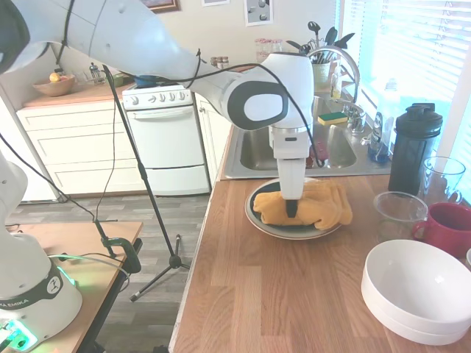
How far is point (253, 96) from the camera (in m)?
0.476
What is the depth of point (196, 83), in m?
0.561
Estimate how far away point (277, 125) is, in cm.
54.4
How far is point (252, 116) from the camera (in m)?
0.490
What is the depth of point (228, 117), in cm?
50.9
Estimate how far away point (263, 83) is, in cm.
48.3
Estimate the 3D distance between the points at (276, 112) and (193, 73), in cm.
18.2
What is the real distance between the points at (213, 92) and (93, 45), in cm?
23.7
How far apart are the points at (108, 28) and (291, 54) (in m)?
0.284
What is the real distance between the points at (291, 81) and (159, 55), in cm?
22.2
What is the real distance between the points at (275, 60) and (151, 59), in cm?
20.5
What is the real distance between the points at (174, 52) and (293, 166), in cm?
29.1
